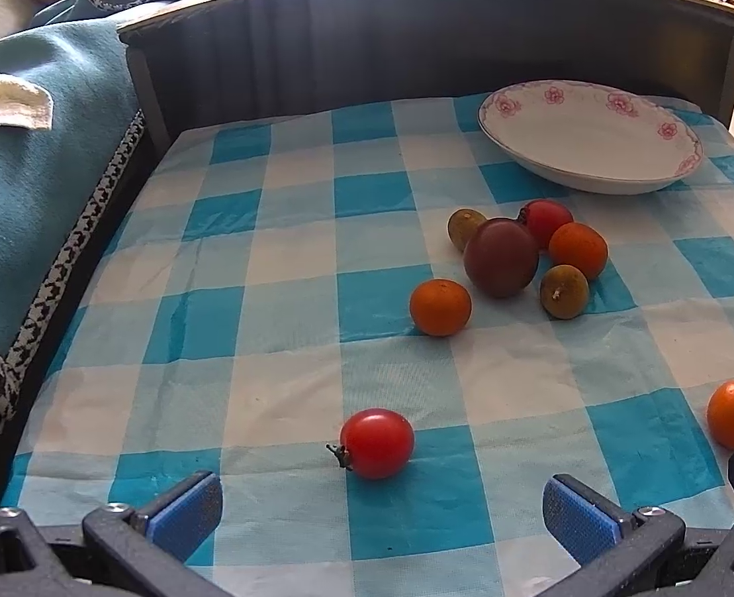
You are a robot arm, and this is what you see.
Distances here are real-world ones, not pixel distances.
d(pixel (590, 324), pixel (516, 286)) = 4.4 cm
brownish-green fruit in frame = yes
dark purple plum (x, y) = (501, 257)
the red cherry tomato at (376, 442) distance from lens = 17.8 cm
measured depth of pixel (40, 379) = 26.0 cm
